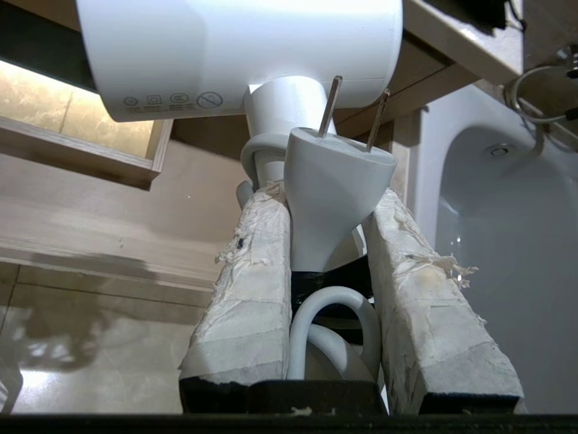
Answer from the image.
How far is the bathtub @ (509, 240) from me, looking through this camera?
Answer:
116.4 cm
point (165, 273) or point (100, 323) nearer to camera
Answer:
Point (165, 273)
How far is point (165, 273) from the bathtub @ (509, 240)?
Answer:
102.5 cm
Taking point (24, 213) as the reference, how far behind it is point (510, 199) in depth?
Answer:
46.4 cm
